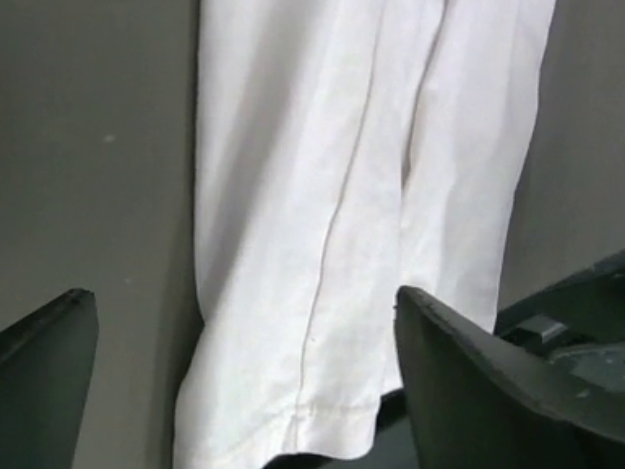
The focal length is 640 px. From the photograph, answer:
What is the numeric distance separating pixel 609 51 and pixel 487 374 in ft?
1.43

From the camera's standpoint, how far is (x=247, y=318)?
0.842ft

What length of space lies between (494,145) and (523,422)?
0.32 m

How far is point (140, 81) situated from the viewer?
7.93 inches

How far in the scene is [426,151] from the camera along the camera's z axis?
329mm

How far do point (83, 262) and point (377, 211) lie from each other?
5.55 inches

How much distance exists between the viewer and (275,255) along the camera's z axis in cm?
25.9

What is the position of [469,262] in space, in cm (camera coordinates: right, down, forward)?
(9.4, 1.7, 39.7)

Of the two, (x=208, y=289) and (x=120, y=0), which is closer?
(x=120, y=0)

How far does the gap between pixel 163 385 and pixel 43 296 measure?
2.70 inches

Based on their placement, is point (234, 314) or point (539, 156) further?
point (539, 156)

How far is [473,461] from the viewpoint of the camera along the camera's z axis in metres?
0.10

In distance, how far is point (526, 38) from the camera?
36.1cm

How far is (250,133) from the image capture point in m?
0.24

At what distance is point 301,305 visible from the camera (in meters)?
0.28

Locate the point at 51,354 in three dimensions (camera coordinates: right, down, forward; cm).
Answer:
(-4.8, 2.2, 11.2)

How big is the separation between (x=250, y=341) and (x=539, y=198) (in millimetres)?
263

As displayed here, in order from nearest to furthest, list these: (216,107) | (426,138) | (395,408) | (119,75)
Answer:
(119,75), (216,107), (426,138), (395,408)

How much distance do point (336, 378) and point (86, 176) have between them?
0.16 meters

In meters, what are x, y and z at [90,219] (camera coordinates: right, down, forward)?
(-0.073, -0.005, 0.201)

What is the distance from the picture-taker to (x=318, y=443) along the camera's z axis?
30.7 centimetres

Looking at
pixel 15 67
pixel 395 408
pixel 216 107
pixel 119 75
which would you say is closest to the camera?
pixel 15 67

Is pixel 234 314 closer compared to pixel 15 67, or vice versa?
pixel 15 67
